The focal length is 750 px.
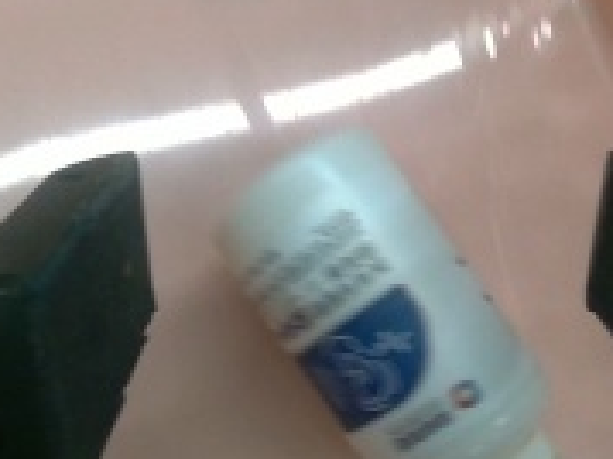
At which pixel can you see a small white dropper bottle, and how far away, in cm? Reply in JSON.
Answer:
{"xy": [385, 357], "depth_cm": 10.2}

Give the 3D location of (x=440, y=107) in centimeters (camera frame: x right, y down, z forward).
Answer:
(2.5, -2.3, 13.9)

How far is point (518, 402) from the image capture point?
103 mm

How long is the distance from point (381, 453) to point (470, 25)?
8.3 centimetres

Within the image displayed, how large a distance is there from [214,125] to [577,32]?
0.072 meters

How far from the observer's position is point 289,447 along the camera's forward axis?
0.127m

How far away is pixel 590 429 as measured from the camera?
13.0 centimetres

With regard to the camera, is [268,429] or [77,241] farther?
[268,429]

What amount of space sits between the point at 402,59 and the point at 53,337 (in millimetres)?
90

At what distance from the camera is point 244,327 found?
130 millimetres

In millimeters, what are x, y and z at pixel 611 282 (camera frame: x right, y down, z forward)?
(42, 7, 100)

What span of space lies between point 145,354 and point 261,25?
0.063 m

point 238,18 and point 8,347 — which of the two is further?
point 238,18

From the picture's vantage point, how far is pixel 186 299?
0.426 ft

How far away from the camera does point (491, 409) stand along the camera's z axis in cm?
10.1

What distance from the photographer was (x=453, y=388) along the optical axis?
10.1cm

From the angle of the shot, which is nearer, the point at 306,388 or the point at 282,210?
the point at 282,210

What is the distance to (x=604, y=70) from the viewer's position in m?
0.142
